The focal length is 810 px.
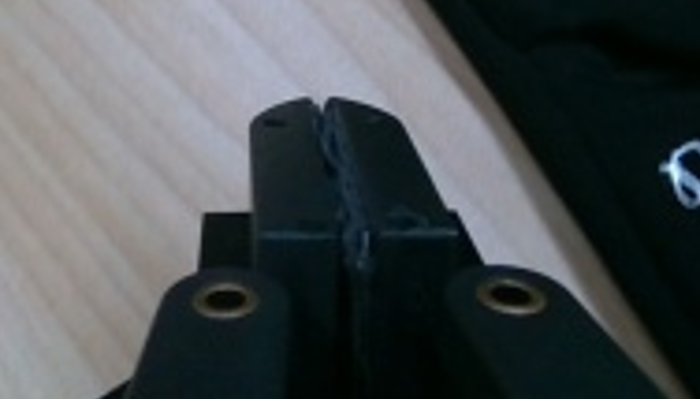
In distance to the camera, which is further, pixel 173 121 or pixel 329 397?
pixel 173 121

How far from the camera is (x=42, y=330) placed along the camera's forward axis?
0.440 feet

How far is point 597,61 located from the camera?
0.529 feet

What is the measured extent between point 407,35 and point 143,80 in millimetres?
55

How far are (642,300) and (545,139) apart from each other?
0.032 meters

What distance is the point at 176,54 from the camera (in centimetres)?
16.0

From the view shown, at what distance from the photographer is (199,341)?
2.54 inches

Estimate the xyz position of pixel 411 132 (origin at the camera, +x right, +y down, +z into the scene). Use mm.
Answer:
(12, -13, 159)

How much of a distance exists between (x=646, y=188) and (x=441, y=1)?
55 mm

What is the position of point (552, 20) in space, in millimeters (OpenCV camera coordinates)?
(40, -36, 163)

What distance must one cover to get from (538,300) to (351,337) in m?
0.017

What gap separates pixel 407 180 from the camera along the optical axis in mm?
84

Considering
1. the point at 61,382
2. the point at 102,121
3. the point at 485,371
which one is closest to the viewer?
the point at 485,371

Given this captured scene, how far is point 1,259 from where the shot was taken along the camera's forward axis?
138mm

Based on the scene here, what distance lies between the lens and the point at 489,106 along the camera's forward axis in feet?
0.539

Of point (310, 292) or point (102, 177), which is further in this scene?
point (102, 177)

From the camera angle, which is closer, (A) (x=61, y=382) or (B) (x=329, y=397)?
(B) (x=329, y=397)

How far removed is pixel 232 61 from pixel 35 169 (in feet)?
0.145

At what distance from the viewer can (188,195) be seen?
0.483 feet

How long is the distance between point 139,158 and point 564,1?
3.54 inches

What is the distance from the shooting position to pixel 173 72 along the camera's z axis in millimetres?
158

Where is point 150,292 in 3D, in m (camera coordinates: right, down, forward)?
(-0.034, 0.016, 0.139)

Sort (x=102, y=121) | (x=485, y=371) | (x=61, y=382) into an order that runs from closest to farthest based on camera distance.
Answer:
(x=485, y=371), (x=61, y=382), (x=102, y=121)
